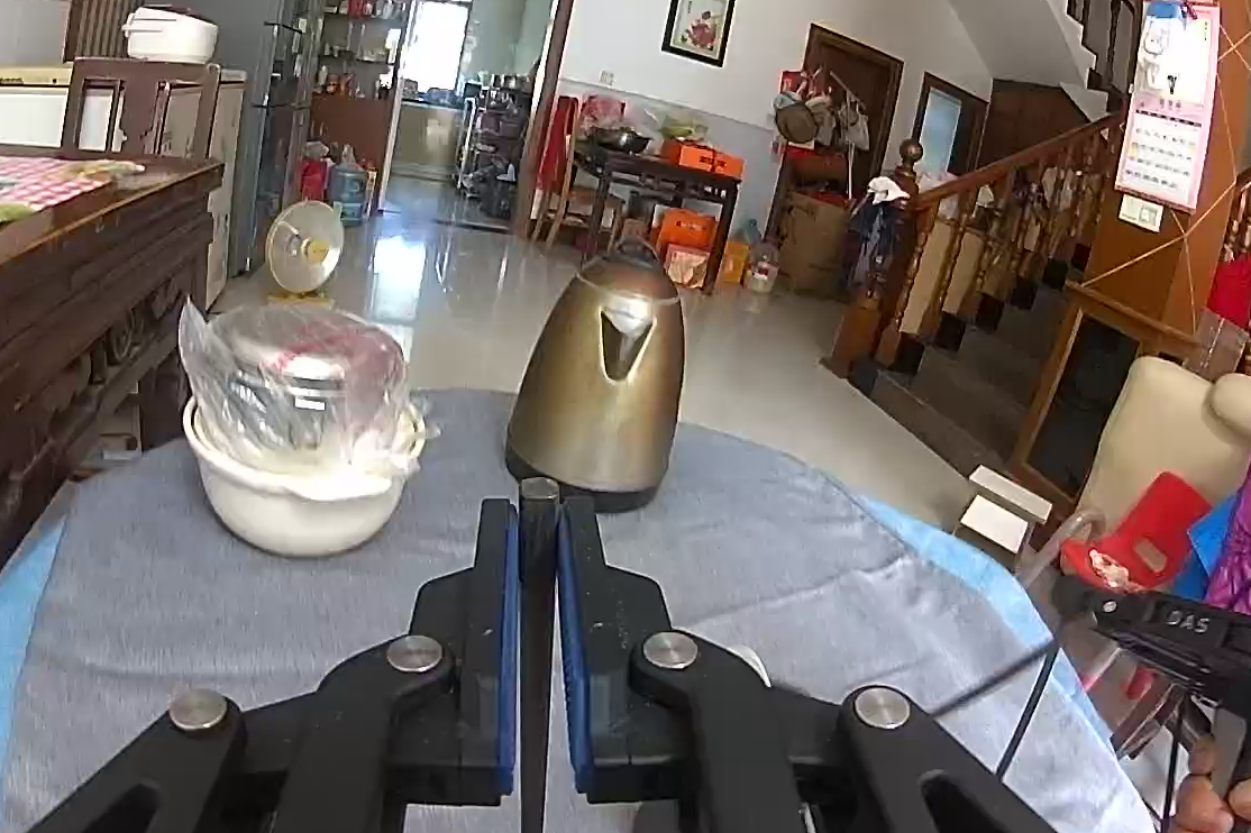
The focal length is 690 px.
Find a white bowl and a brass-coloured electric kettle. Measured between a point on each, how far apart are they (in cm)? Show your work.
White bowl: at (299, 514), depth ≈ 43.7 cm
Brass-coloured electric kettle: at (592, 423), depth ≈ 58.0 cm
Gap in the image plane ≈ 21.4 cm
Depth gap = 58.0 - 43.7 = 14.3 cm
Straight-line distance = sqrt(gap in the image plane^2 + depth gap^2) = sqrt(21.4^2 + 14.3^2) = 25.7 cm
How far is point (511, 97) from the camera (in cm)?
466.2
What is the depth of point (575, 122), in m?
4.383
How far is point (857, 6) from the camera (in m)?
4.395
